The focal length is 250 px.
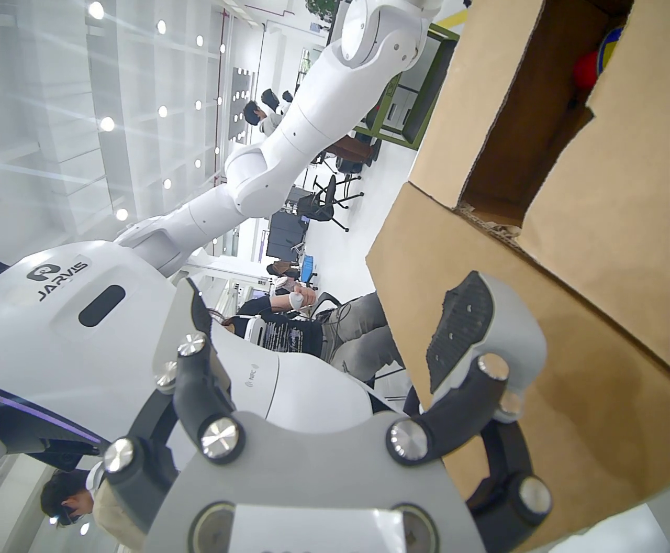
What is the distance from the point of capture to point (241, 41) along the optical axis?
17.093 ft

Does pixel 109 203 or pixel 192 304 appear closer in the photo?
pixel 192 304

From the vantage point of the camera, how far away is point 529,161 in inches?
11.52

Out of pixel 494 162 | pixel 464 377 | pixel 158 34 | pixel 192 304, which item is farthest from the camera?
pixel 158 34

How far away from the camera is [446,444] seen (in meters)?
0.058

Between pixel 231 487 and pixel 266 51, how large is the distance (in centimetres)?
715.5

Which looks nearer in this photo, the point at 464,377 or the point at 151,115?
the point at 464,377

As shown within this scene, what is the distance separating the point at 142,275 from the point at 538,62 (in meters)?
0.574

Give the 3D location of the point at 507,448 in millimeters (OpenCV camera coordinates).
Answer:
(50, 49, 65)

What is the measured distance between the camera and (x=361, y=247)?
9.141ft

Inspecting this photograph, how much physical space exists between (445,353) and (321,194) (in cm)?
361.5

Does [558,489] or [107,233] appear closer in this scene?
[558,489]

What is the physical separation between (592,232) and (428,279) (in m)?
0.117

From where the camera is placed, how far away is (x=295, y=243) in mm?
5046

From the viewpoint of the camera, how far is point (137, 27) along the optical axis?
3.541 m

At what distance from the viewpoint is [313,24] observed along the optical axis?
4.809 m

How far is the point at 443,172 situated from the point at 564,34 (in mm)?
215

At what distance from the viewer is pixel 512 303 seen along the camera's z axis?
0.251 ft

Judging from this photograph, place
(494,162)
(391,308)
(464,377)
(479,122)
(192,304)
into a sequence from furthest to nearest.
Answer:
(494,162), (391,308), (479,122), (192,304), (464,377)

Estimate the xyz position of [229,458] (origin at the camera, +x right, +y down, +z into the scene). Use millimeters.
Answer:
(-22, 41, 53)

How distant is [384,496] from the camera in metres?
0.049

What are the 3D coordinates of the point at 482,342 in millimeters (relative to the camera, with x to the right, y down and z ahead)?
(46, 22, 72)

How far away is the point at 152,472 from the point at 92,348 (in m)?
0.319
